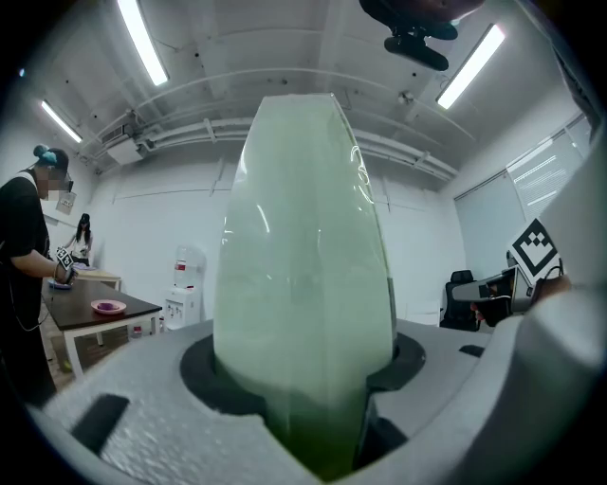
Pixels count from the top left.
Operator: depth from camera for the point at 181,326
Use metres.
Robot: 1.05 meters
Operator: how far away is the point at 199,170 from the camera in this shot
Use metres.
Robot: 1.86 meters
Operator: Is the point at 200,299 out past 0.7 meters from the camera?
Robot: Yes
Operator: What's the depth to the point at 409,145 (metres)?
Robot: 1.90 meters
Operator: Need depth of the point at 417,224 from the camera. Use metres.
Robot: 1.92 meters
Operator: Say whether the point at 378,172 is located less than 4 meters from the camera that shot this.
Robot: Yes
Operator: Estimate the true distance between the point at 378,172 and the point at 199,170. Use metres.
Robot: 2.94 meters
